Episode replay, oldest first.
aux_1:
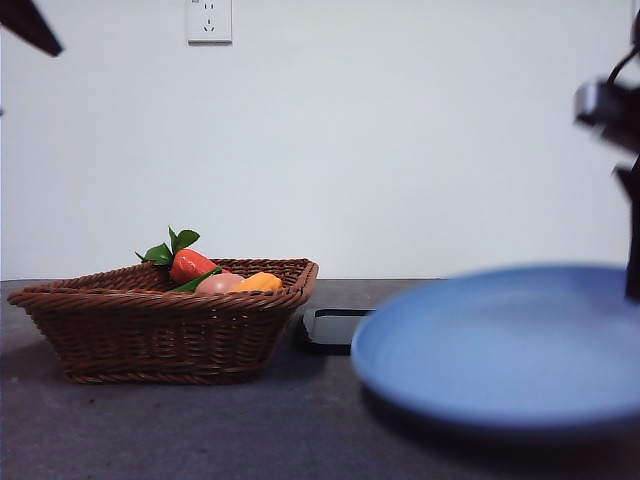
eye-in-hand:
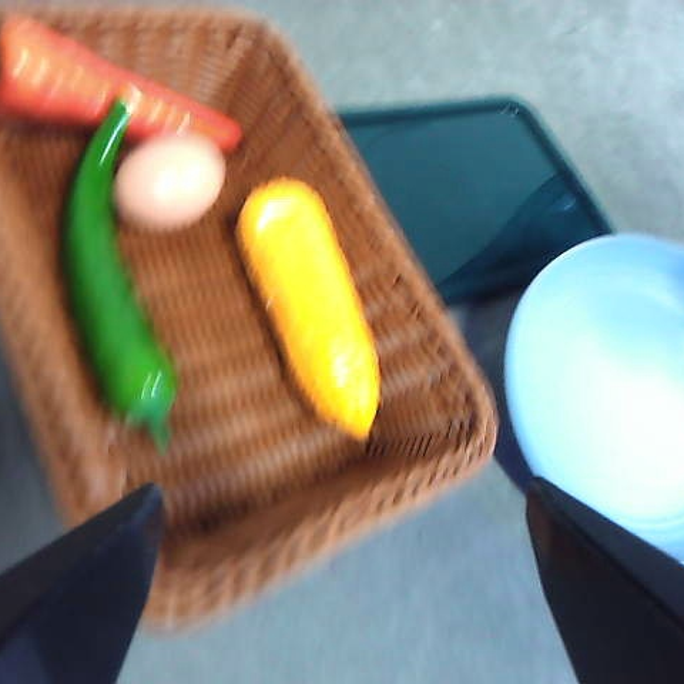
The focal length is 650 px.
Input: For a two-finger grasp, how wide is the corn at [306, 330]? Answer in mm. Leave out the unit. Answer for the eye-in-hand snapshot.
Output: 48
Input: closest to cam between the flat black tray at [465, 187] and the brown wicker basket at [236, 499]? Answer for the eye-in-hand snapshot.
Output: brown wicker basket
